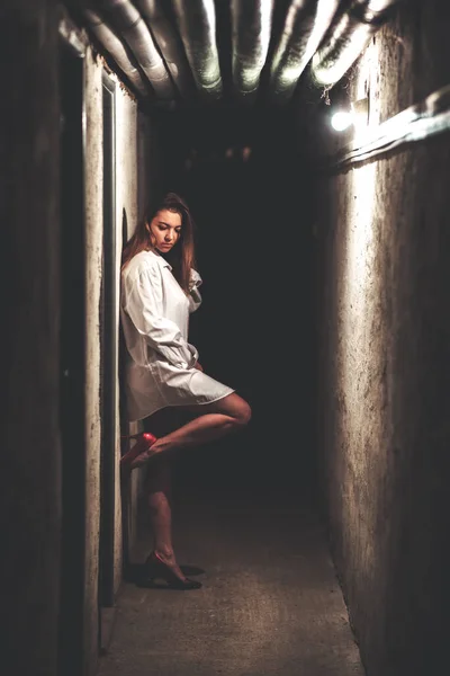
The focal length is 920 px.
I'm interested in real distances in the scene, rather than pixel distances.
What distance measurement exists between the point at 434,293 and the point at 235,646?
2.71 metres

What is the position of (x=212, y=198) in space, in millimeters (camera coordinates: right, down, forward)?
(-164, -1761, 11648)

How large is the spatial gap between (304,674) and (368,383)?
153cm

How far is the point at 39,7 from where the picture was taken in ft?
9.96

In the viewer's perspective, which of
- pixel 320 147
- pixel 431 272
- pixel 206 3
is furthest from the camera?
pixel 320 147

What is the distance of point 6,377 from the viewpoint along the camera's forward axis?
2814mm

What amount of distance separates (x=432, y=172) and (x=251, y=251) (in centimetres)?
826

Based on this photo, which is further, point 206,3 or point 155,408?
point 155,408

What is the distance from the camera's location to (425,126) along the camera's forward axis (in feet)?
11.2

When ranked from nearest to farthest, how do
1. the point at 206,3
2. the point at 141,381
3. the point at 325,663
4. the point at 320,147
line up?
1. the point at 206,3
2. the point at 325,663
3. the point at 141,381
4. the point at 320,147

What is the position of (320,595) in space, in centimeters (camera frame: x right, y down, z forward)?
(62, 167, 597)

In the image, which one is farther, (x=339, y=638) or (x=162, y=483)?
(x=162, y=483)

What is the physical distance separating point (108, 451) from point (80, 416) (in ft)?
4.60

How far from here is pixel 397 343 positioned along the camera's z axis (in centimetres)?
394

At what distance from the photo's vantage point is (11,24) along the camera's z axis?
2807 mm

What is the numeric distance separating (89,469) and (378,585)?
1491 millimetres

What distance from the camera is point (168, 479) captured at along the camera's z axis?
6207mm

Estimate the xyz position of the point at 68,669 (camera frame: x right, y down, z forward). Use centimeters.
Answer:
(-71, 150, 415)

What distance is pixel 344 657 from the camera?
4980mm

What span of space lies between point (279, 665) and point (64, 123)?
2964 millimetres

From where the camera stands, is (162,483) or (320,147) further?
(320,147)

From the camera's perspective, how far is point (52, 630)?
333cm

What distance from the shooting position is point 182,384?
579cm
